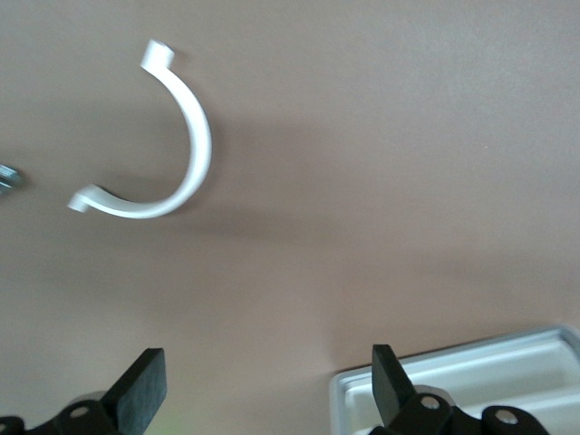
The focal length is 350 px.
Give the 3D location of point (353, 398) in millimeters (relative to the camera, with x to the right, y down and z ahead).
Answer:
(76, 219, 433)

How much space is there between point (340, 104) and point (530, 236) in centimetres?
24.9

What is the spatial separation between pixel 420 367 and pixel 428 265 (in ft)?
0.44

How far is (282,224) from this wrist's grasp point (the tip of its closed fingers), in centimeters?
23.1

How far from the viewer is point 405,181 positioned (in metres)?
0.36

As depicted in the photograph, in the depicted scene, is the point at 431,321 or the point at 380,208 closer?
the point at 380,208

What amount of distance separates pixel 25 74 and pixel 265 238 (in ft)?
0.95

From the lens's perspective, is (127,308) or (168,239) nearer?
(168,239)

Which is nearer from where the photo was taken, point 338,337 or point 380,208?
point 380,208

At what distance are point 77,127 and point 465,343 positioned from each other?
0.51 meters

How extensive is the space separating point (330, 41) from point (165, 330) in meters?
0.39

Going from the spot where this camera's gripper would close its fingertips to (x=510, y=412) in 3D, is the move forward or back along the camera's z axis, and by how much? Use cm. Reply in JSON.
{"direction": "back", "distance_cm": 6.9}

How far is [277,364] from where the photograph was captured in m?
0.46

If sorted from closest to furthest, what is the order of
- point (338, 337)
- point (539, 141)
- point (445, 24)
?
point (445, 24)
point (539, 141)
point (338, 337)

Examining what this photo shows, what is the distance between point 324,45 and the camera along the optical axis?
1.050 ft

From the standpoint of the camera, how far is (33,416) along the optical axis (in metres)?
0.53

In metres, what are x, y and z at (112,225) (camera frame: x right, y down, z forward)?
(-0.207, 0.004, 0.401)

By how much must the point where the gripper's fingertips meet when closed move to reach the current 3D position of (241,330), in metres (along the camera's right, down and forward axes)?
(-0.055, 0.076, 0.281)

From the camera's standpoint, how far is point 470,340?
0.43 meters

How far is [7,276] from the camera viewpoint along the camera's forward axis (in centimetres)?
43.8

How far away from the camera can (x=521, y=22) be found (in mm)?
304

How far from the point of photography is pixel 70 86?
1.139 feet

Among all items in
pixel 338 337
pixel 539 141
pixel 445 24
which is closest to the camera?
pixel 445 24

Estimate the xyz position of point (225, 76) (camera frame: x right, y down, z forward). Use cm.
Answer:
(-6.5, -13.9, 33.5)

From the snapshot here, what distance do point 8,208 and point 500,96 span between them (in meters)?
0.54

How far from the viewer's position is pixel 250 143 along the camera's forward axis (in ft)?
1.17

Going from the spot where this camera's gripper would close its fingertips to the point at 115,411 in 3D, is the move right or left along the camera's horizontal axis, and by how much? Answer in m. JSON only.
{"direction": "left", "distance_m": 0.047}
